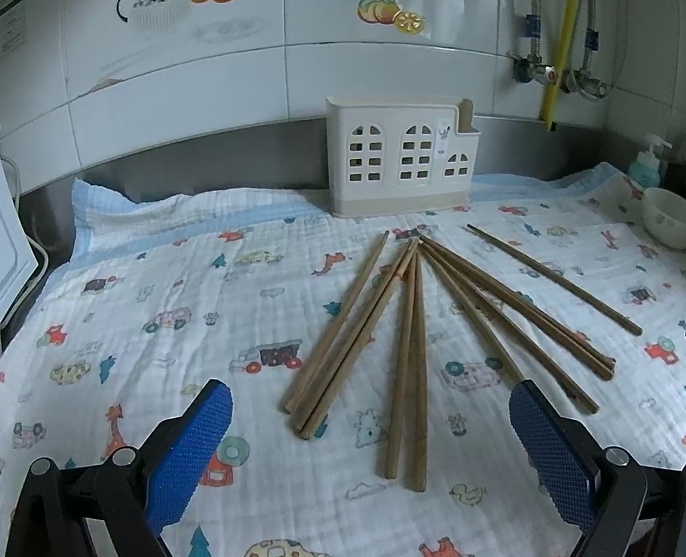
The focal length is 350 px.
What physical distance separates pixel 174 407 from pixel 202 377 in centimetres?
3.3

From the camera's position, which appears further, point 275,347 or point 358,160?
point 358,160

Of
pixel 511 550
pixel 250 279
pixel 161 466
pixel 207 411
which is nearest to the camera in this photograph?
pixel 161 466

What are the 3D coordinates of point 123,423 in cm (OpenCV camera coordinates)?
(-16.1, 10.2, 19.6)

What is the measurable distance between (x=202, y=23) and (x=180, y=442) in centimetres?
47.6

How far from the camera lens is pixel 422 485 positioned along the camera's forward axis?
163 millimetres

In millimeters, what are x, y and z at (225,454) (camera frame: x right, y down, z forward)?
(-74, 107, 183)

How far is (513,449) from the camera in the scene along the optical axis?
0.571 ft

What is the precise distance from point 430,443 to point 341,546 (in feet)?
0.27

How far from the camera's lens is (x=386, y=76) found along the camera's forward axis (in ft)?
1.42

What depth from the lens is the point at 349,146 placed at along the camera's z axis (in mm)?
368

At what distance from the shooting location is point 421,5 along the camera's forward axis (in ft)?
1.22

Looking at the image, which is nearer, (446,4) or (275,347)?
(275,347)

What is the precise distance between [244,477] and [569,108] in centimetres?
73.8

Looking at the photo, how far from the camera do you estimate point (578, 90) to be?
448 millimetres

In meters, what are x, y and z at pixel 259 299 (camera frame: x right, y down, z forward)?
(-0.075, 0.018, 0.303)

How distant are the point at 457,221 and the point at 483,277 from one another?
5.21 inches

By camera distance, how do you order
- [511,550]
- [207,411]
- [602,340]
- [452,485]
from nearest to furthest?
[207,411] → [511,550] → [452,485] → [602,340]

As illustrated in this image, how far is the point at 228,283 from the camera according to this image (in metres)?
0.33

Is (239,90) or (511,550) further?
(239,90)

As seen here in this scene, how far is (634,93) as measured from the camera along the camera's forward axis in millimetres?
427

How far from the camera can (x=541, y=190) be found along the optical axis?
1.655 feet

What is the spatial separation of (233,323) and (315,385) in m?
0.10
